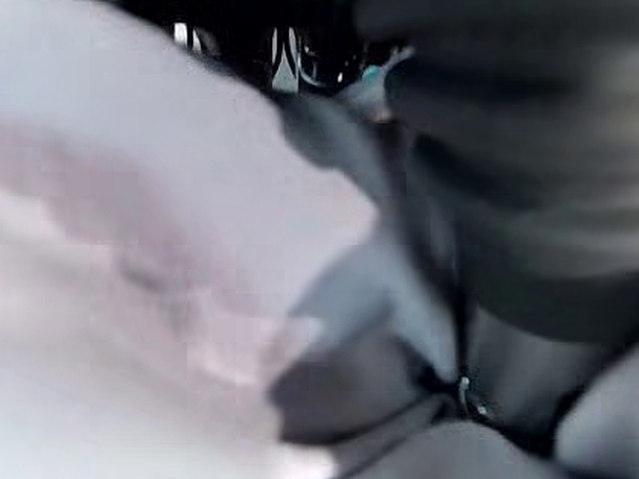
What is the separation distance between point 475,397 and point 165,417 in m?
0.050

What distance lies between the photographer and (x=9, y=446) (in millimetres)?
65

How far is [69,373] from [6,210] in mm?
29

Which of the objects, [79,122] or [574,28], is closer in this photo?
[574,28]

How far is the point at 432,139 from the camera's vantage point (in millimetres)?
69

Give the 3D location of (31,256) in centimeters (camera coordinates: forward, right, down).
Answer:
(7.5, -4.7, 0.3)

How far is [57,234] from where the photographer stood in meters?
0.079

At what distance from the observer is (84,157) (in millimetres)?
81

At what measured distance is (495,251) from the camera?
0.223ft

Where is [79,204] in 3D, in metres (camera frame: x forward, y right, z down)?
(0.081, -0.042, -0.006)

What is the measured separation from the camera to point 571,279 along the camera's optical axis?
0.065m

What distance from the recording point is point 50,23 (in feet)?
0.246

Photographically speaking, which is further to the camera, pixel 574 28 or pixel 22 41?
pixel 22 41

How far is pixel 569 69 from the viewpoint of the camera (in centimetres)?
5.1

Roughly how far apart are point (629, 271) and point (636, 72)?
0.026 metres

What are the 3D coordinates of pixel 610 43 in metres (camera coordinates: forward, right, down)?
(0.048, 0.028, -0.019)

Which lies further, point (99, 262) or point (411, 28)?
point (99, 262)

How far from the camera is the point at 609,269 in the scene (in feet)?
0.204

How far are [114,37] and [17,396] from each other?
5.8cm
